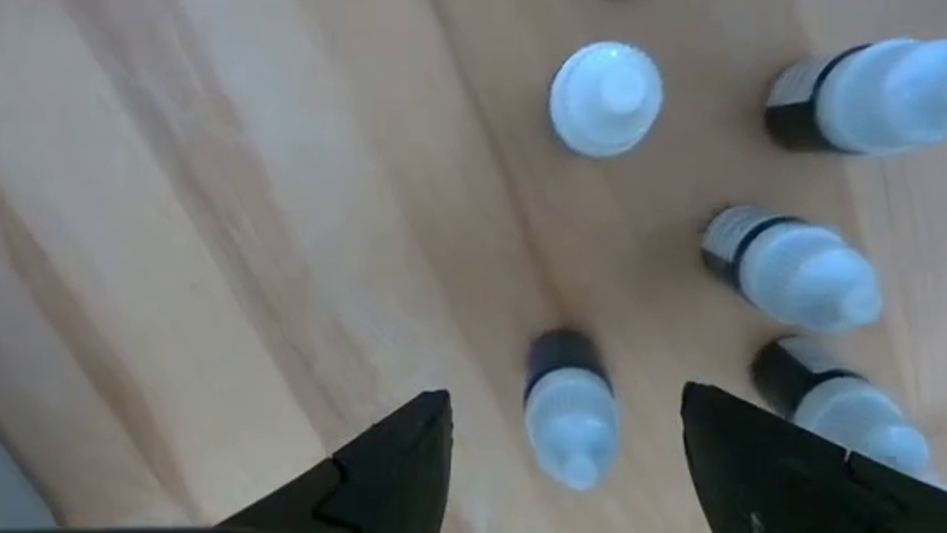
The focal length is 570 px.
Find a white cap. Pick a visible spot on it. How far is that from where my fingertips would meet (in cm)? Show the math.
Where the fingertips would meet: pixel (563, 401), depth ≈ 11.0 cm
White cap: pixel (604, 94), depth ≈ 7.9 cm
Forward = object depth - fingertip depth = 7.9 - 11.0 = -3.1 cm
Right of the fingertips ≈ 0.3 cm
Down from the fingertips ≈ -4.8 cm
Distance = sqrt(forward^2 + right^2 + down^2) = sqrt((-3.1)^2 + 0.3^2 + (-4.8)^2) = 5.7 cm
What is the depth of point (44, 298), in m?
0.137
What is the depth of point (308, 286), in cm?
13.4
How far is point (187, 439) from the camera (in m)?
0.147
